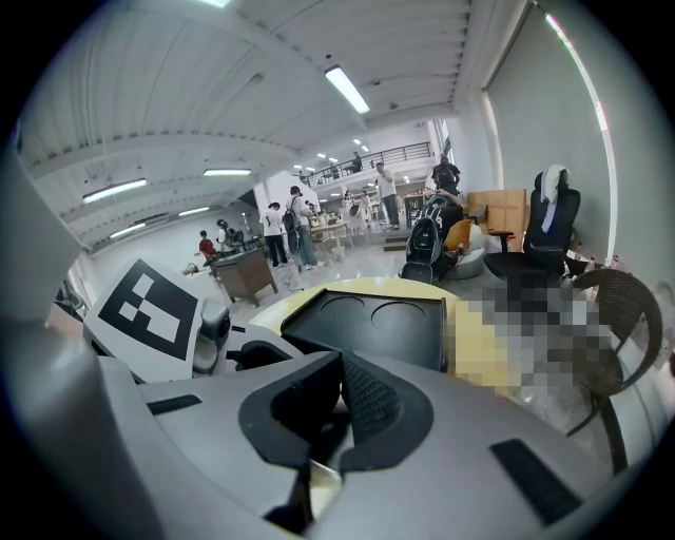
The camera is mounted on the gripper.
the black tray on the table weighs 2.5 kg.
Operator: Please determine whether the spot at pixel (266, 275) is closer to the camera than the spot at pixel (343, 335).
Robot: nope
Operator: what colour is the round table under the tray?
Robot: the table is yellow.
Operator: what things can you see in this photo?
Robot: a tray, a table, chairs, a backpack, people, ceiling lights, a marker board and a gripper
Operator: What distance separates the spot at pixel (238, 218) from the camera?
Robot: I'd say 505 cm.
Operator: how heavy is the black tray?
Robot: the black tray weighs 2.5 kg.
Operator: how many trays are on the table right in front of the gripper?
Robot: just one
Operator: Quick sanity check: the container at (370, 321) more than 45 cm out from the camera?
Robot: nope
